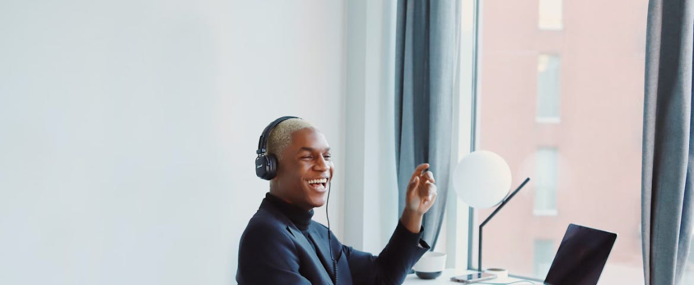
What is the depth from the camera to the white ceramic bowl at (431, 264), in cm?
220.7
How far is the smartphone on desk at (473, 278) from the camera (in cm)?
217.2
